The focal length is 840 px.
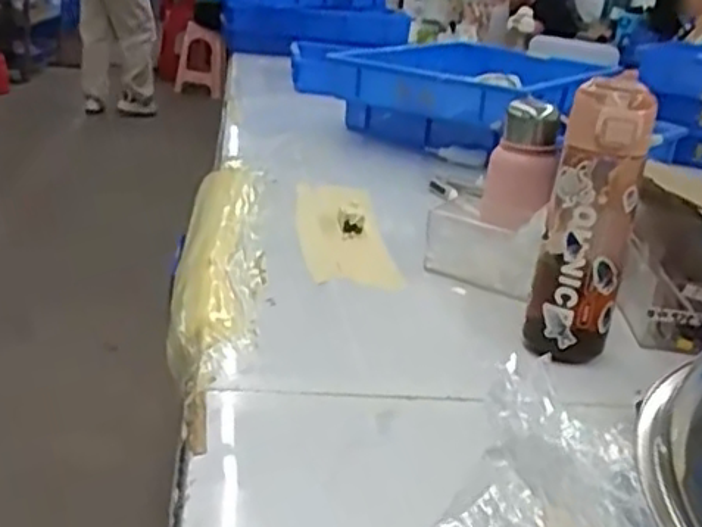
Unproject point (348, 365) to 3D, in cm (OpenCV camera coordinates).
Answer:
(-0.3, 11.5, 94.3)

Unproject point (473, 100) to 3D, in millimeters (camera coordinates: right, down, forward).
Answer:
(192, -256, 1328)

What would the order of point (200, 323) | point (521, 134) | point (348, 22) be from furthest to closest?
1. point (348, 22)
2. point (521, 134)
3. point (200, 323)

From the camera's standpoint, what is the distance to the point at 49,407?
6.843 ft

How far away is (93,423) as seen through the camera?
2.062 metres

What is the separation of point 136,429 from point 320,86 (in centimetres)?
92.7

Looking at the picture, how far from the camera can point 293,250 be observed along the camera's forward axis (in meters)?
0.947

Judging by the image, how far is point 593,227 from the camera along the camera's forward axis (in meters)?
0.714

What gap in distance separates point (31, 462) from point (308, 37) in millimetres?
1312

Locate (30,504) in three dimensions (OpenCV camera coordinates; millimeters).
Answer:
(-708, 531, 1845)

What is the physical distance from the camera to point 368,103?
1.445 m

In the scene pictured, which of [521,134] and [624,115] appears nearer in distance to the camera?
[624,115]

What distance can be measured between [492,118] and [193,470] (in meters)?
0.913

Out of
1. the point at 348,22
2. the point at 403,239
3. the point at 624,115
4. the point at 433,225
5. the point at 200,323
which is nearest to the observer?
the point at 624,115

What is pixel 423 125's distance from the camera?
1.463 m

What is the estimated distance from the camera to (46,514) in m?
1.845

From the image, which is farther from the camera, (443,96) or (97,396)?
(97,396)

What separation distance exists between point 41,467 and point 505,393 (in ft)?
5.112

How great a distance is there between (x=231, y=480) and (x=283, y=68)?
1673 millimetres

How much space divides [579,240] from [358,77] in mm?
753

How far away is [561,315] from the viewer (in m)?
0.742

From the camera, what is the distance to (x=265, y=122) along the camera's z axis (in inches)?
62.00

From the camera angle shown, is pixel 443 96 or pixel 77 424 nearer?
pixel 443 96
